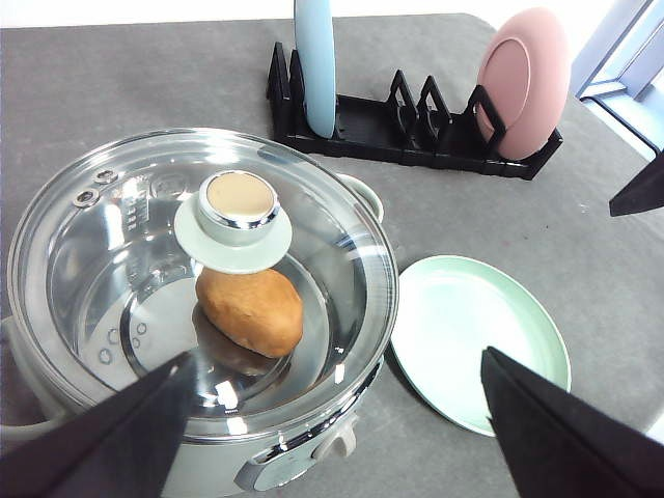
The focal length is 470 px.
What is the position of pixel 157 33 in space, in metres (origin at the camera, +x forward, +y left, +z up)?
(0.696, 0.277, 0.315)

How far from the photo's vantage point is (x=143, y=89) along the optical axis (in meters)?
0.610

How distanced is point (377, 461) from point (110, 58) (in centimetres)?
59.5

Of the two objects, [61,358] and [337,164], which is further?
[337,164]

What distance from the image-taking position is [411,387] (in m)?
0.456

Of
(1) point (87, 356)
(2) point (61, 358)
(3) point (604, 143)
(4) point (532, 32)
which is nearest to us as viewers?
(2) point (61, 358)

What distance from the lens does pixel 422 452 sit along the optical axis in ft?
1.371

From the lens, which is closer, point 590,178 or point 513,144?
point 513,144

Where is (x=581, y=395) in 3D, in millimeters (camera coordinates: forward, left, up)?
(511, -254, -159)

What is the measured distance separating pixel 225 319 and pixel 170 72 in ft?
1.461

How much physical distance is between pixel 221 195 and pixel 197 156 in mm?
119

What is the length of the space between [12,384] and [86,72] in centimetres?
41.3

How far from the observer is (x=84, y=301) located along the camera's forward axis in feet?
1.133

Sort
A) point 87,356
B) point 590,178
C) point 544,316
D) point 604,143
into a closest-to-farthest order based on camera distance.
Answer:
point 87,356 < point 544,316 < point 590,178 < point 604,143

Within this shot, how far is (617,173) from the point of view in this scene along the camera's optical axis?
83.4 cm

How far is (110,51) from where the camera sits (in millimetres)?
639

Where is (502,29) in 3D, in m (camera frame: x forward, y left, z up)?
(0.658, -0.218, 0.304)

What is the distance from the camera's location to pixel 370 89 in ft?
2.533

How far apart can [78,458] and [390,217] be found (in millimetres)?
535

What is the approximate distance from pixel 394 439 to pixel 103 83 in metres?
0.542

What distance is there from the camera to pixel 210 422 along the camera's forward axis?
0.255 meters

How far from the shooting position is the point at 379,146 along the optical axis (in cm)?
64.3

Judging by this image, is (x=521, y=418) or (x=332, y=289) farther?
(x=332, y=289)
